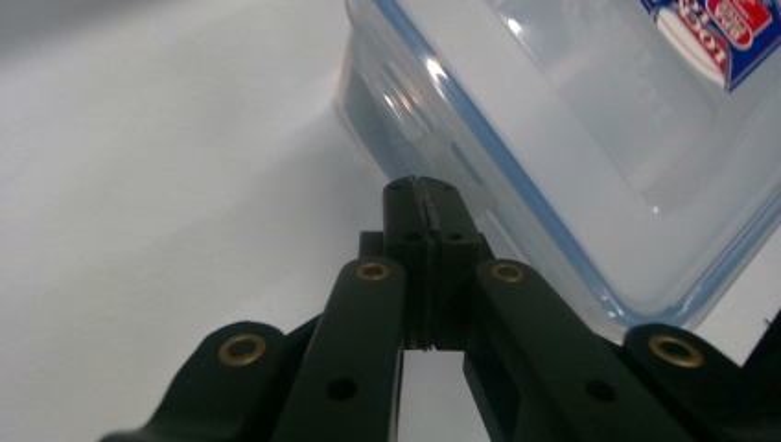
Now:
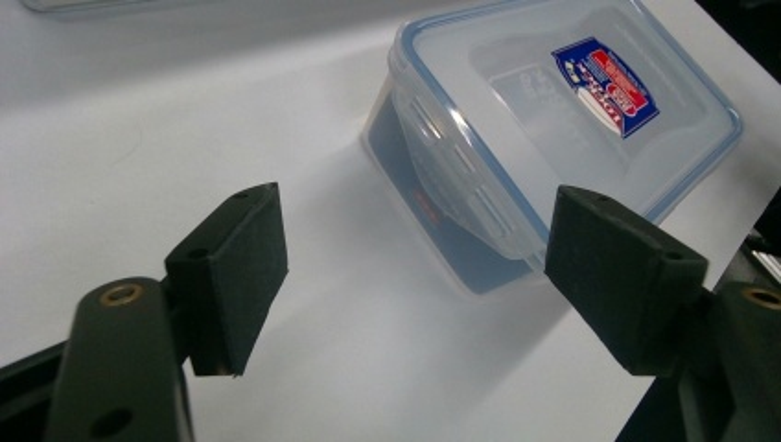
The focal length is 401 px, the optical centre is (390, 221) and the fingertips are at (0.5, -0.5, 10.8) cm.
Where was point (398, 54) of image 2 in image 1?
out of view
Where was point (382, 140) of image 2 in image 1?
[357, 110]
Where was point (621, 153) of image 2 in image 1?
[724, 114]
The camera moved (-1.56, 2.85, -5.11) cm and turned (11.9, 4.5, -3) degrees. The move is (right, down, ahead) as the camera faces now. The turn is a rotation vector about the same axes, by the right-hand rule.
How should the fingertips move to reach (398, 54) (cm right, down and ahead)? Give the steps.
Match in image 1: out of view, so can't triangulate
Depth by eye ≈ 14.7 cm
Right of the camera = (x - centre x) · depth / focal length = (398 - 390) · 14.7 / 401 = 0.3 cm
Down from the camera = (y - centre y) · depth / focal length = (54 - 221) · 14.7 / 401 = -6.1 cm
Offset = (right, down, depth) - fingertips = (0.3, -6.1, 14.7) - (0.5, -0.5, 10.8) = (-0.2, -5.6, 3.9) cm
Between the fingers? no
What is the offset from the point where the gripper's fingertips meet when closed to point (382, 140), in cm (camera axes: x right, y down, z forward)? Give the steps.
Match in image 1: (357, 110)
Lens distortion: small
With the camera's turn undone = (357, 110) rotated by (-11.9, -4.5, 3) degrees = (330, 193)
Shift in y = 193 - 140 = 53 px
Pixels from centre = 193 - 221 = -28 px
Depth = (focal length · move down - pixels from centre · move ahead) / shift = (401 · 2.85 - (-28) · (-5.11)) / 53 = (1142.85 - 143.08) / 53 = 999.77 / 53 = 18.9 cm
Right of the camera = (x - centre x) · depth / focal length = (382 - 390) · 18.9 / 401 = -0.4 cm
Down from the camera = (y - centre y) · depth / focal length = (140 - 221) · 18.9 / 401 = -3.8 cm
Offset = (right, down, depth) - fingertips = (-0.4, -3.8, 18.9) - (0.5, -0.5, 10.8) = (-0.9, -3.3, 8.1) cm
Between the fingers? no
